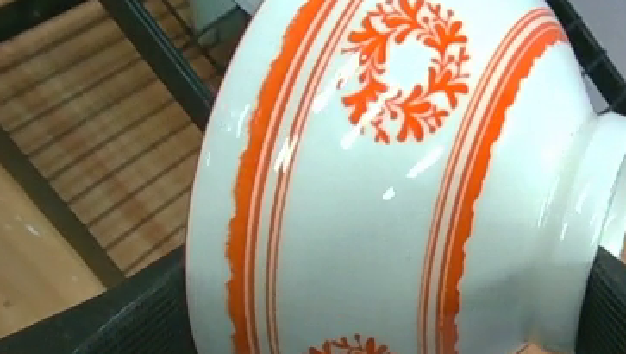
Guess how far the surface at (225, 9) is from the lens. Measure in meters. Somewhere near 0.485 m.
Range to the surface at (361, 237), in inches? Approximately 4.5 in.
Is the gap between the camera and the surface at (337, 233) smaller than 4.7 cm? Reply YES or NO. NO
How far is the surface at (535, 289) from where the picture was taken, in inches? It's 4.9 in away.
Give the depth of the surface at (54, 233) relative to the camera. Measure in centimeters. Somewhere near 48.5 cm.
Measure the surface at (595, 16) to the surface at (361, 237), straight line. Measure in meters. About 0.660 m.
